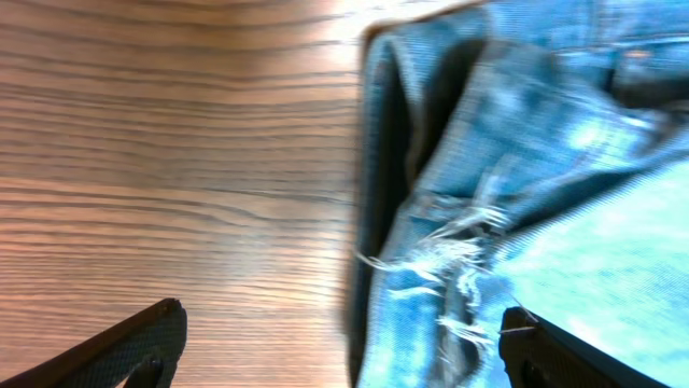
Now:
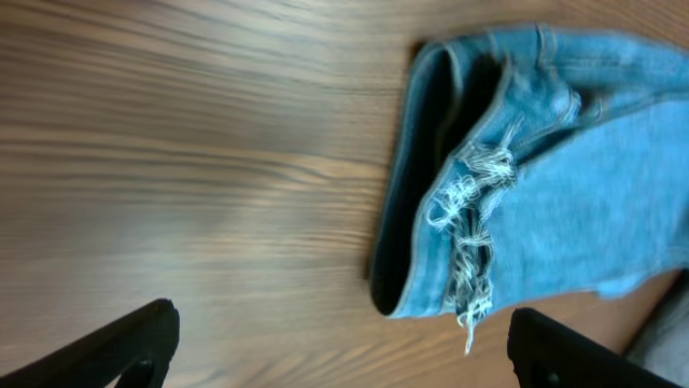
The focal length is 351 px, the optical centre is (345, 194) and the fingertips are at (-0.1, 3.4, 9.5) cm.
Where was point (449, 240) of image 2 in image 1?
[432, 314]
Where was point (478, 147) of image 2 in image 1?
[439, 201]
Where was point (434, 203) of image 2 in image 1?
[395, 271]
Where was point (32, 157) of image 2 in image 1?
out of view
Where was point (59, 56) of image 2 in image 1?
out of view
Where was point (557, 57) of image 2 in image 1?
[643, 27]
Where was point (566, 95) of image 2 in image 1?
[600, 116]
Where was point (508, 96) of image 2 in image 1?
[476, 122]
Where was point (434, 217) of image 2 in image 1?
[399, 287]
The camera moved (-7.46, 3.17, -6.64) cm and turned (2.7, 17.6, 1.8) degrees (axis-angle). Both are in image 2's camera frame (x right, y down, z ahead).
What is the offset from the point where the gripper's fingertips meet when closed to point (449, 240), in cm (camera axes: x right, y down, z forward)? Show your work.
Match in image 1: (432, 314)
Lens distortion: small
Corrected for the turn = (432, 314) rotated by (-2.7, -17.6, -1.8) degrees = (327, 328)
Disparity in x = 327 - 449 = -122 px
Pixels from centre = 327 - 345 = -18 px
Depth = (focal length · move right - pixels from centre · move ahead) / disparity = (351 · (-7.46) - (-18) · (-6.64)) / (-122) = (-2618.46 - 119.52) / (-122) = -2737.98 / (-122) = 22.4 cm
Right of the camera = (x - centre x) · depth / focal length = (449 - 345) · 22.4 / 351 = 6.6 cm
Down from the camera = (y - centre y) · depth / focal length = (240 - 194) · 22.4 / 351 = 2.9 cm
From the fingertips = (right, down, depth) - fingertips = (6.6, 2.9, 22.4) - (-0.1, 3.4, 9.5) = (6.7, -0.5, 12.9) cm
Would closing now pinch that exact spot? no
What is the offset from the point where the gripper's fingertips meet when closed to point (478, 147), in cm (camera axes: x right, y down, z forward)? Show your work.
Match in image 1: (439, 201)
Lens distortion: small
Corrected for the turn = (439, 201) rotated by (-2.7, -17.6, -1.8) degrees = (330, 216)
Disparity in x = 330 - 478 = -148 px
Pixels from centre = 330 - 345 = -15 px
Depth = (focal length · move right - pixels from centre · move ahead) / disparity = (351 · (-7.46) - (-15) · (-6.64)) / (-148) = (-2618.46 - 99.6) / (-148) = -2718.06 / (-148) = 18.4 cm
Right of the camera = (x - centre x) · depth / focal length = (478 - 345) · 18.4 / 351 = 7.0 cm
Down from the camera = (y - centre y) · depth / focal length = (147 - 194) · 18.4 / 351 = -2.5 cm
From the fingertips = (right, down, depth) - fingertips = (7.0, -2.5, 18.4) - (-0.1, 3.4, 9.5) = (7.1, -5.9, 8.9) cm
Would closing now pinch that exact spot? no
